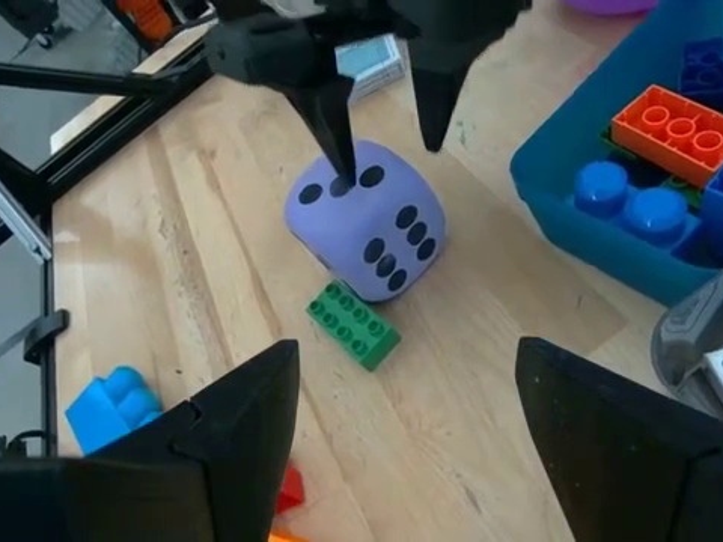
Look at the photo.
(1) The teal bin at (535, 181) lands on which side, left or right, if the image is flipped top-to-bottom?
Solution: right
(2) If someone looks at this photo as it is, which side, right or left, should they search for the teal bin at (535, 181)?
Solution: right
